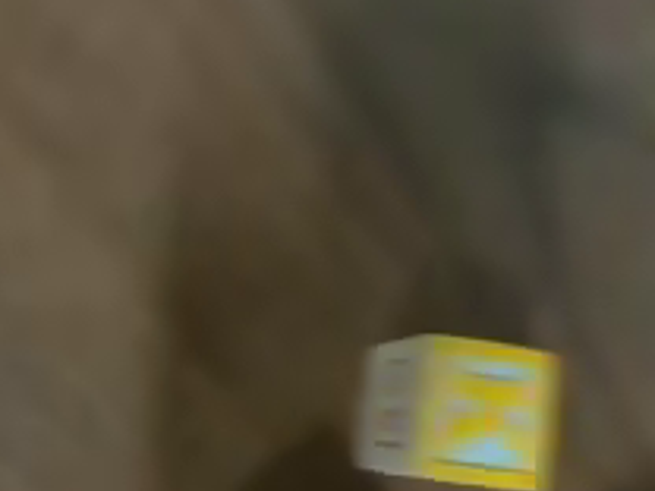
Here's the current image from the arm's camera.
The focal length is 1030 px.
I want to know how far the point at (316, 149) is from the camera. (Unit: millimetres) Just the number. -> 245
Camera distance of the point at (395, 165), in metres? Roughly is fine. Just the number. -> 0.25
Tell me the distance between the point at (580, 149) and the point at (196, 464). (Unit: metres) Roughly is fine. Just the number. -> 0.13
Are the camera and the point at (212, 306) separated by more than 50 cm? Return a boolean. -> False
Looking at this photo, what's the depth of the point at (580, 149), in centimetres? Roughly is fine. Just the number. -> 27
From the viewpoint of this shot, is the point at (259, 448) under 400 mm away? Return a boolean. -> True
